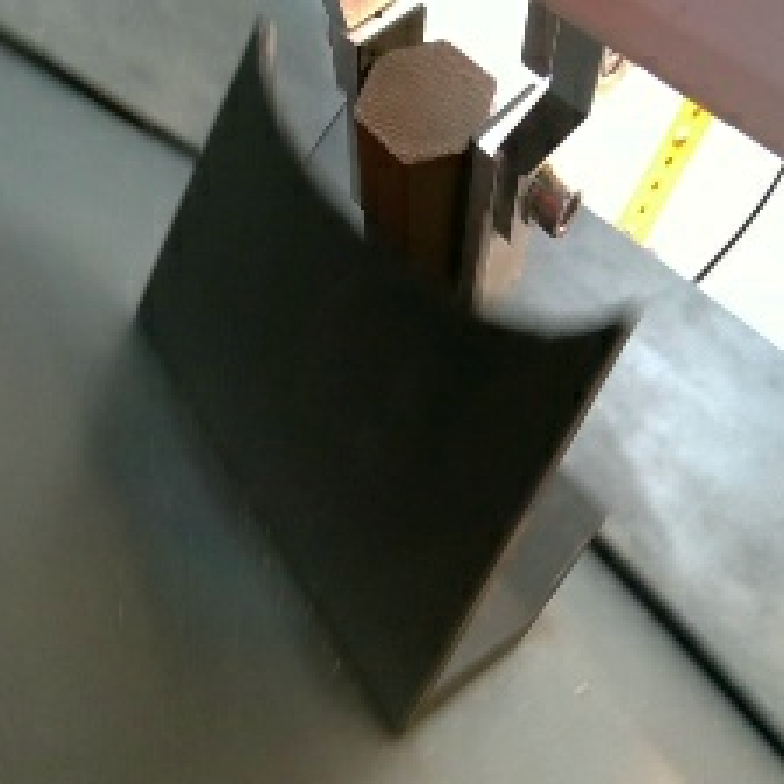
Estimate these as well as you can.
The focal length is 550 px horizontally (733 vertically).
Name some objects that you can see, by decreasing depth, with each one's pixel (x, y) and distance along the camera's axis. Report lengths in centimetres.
yellow perforated strip: [691, 120]; 48.4 cm
black metal bracket: [397, 446]; 11.3 cm

